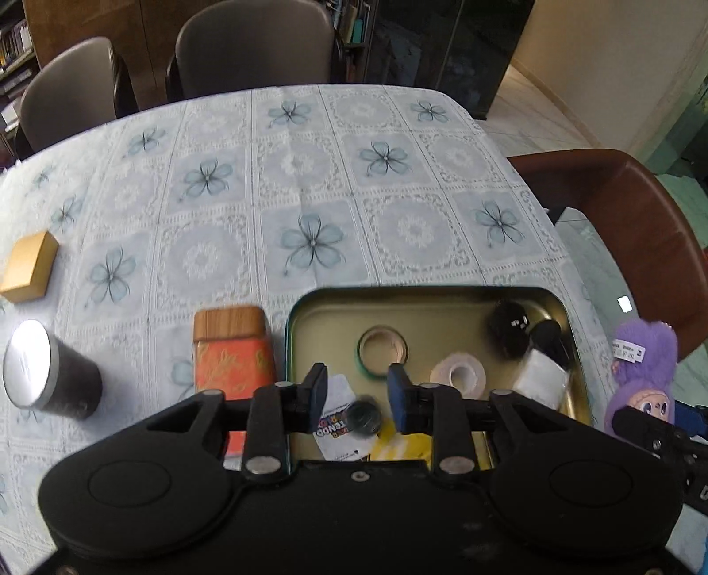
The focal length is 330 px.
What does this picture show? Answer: A black gripper reaches over a metallic tray of small items on a table with a floral tablecloth, with a few containers, a purple plush toy and some chairs around it.
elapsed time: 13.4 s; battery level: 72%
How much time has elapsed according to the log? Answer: The elapsed time is 13.4 s.
is the surface at (x=579, y=97) nearer to camera compared to the surface at (x=298, y=359) Answer: no
i need the depth for the tray seen at (x=424, y=293)
I need it in cm. Answer: approx. 33.2 centimeters
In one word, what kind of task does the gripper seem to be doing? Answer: Sorting
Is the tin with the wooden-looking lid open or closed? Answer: Closed
Estimate the distance between the camera and the surface at (x=405, y=337). I need it in cm. Answer: approx. 33.1 centimeters
how far is it the surface at (x=266, y=523) to the tray seen at (x=424, y=293)
I need it in cm. Answer: approx. 30.1 centimeters
